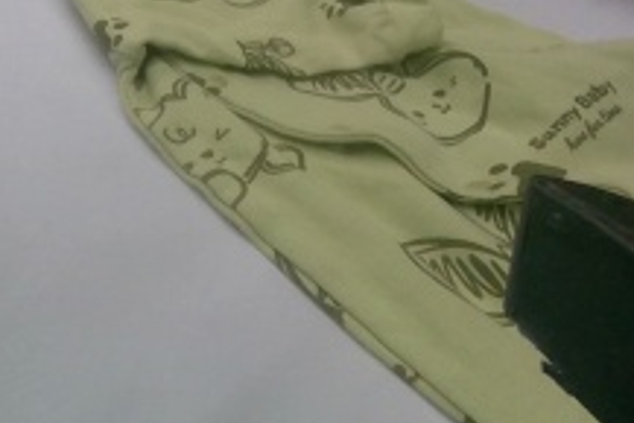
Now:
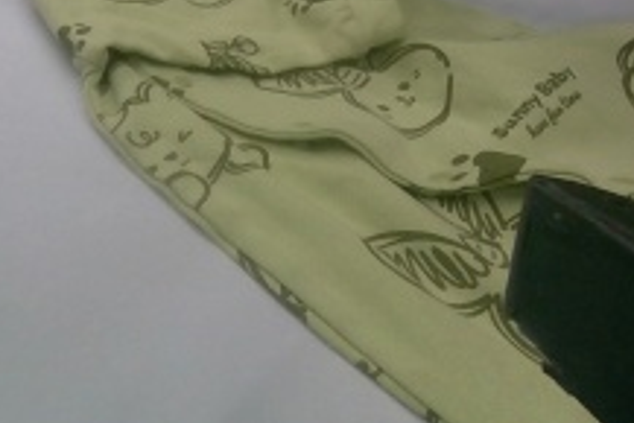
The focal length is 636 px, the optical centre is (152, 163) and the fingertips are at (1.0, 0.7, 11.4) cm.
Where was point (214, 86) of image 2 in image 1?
[250, 85]
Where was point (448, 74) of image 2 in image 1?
[485, 83]
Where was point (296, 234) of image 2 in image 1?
[333, 237]
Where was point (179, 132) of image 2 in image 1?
[216, 130]
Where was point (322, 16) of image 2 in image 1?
[358, 20]
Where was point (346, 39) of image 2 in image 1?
[382, 44]
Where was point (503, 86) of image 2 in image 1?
[542, 97]
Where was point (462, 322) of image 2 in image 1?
[500, 331]
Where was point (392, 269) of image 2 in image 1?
[430, 275]
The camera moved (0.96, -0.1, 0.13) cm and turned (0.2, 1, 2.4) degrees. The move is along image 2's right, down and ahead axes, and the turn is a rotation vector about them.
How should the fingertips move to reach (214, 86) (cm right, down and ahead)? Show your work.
Same point in image 1: (250, 85)
Lens distortion: small
Corrected for the turn = (250, 85) rotated by (-0.2, -1, -2.4) degrees = (235, 84)
Disparity in x = 235 − 214 = 21 px
Pixels from centre = 235 − 152 = 83 px
Depth = (focal length × move right − pixels from centre × move ahead) ÷ disparity = (636 × 0.96 − 83 × 0.13) ÷ 21 = (610.56 − 10.79) ÷ 21 = 599.77 ÷ 21 = 28.6 cm
Right of the camera = (x − centre x) × depth ÷ focal length = (214 − 152) × 28.6 ÷ 636 = 2.8 cm
Down from the camera = (y − centre y) × depth ÷ focal length = (86 − 163) × 28.6 ÷ 636 = -3.5 cm
From the fingertips = (right, down, depth) − fingertips = (2.8, -3.5, 28.6) − (1.0, 0.7, 11.4) = (1.8, -4.2, 17.2) cm
If I closed now, would that point be between the fingertips? no
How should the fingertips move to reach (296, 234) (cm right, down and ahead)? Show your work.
Same point in image 1: (333, 237)
Lens distortion: small
Corrected for the turn = (333, 237) rotated by (-0.2, -1, -2.4) degrees = (324, 232)
Disparity in x = 324 − 296 = 28 px
Pixels from centre = 324 − 152 = 172 px
Depth = (focal length × move right − pixels from centre × move ahead) ÷ disparity = (636 × 0.96 − 172 × 0.13) ÷ 28 = (610.56 − 22.36) ÷ 28 = 588.2 ÷ 28 = 21.0 cm
Right of the camera = (x − centre x) × depth ÷ focal length = (296 − 152) × 21.0 ÷ 636 = 4.8 cm
Down from the camera = (y − centre y) × depth ÷ focal length = (234 − 163) × 21.0 ÷ 636 = 2.3 cm
From the fingertips = (right, down, depth) − fingertips = (4.8, 2.3, 21.0) − (1.0, 0.7, 11.4) = (3.8, 1.6, 9.6) cm
If I closed now, would that point be between the fingertips? no
